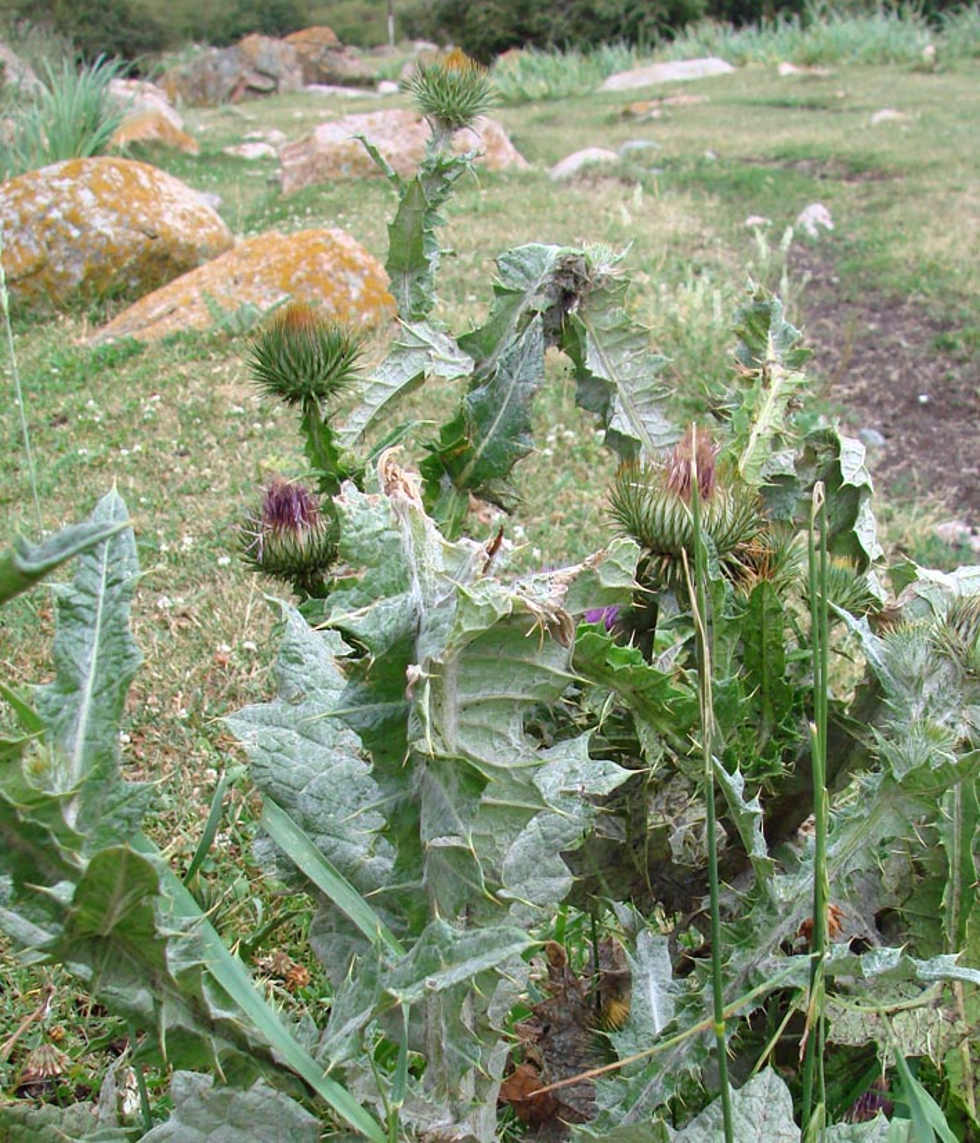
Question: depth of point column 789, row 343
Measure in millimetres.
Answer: 2195 mm

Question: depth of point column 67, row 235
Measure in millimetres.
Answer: 5157 mm

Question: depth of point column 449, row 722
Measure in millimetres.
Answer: 1771 mm

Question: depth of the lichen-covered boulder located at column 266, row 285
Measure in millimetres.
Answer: 4601 mm

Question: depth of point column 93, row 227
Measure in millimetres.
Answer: 5224 mm

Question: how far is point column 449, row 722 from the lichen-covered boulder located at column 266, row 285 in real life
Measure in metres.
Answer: 3.049 m

